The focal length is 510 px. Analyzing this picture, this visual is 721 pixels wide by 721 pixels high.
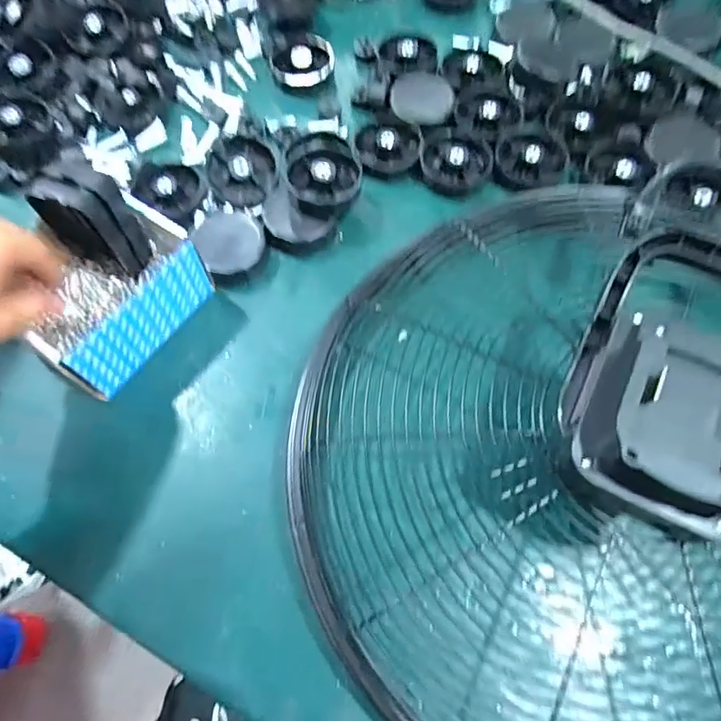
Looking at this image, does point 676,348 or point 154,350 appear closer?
point 676,348

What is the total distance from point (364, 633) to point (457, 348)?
0.699ft

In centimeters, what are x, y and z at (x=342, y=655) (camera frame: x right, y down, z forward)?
(-1.2, 19.0, 32.8)

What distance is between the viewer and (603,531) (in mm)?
367

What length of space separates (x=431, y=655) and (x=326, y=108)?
50.3 cm

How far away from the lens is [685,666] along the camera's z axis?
0.325 m

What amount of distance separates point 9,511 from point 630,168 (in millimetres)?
590

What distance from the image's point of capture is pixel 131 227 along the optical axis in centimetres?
38.3

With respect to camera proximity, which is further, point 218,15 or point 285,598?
point 218,15

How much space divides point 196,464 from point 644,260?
0.343m

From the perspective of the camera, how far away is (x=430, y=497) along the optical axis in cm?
36.7

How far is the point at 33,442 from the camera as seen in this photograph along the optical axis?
387 mm

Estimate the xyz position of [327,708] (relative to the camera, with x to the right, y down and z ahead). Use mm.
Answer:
(-21, 215, 315)

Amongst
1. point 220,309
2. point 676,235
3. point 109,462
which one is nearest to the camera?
point 676,235

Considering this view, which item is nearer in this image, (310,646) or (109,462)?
(310,646)

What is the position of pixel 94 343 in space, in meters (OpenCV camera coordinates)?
(-0.188, -0.012, 0.353)

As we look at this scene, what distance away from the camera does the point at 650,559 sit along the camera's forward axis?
355 millimetres

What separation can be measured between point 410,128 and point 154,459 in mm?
384

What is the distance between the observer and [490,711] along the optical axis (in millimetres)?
314

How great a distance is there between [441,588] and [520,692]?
7.3 centimetres

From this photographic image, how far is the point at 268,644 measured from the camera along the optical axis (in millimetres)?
331

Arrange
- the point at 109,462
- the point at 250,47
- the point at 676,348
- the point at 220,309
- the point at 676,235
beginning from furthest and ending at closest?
the point at 250,47 > the point at 220,309 > the point at 109,462 > the point at 676,235 > the point at 676,348

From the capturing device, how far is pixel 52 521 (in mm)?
360
